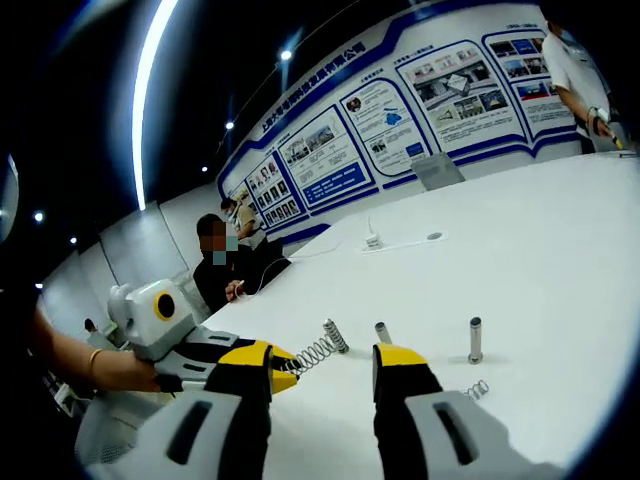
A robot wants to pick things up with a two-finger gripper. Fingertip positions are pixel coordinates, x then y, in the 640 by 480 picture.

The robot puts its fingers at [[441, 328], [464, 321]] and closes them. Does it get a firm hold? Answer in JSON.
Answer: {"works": false, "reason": "misses"}

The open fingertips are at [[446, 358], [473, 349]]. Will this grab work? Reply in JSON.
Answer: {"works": false, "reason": "finger_hits_object"}

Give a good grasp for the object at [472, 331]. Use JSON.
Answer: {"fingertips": [[462, 346], [487, 336]]}

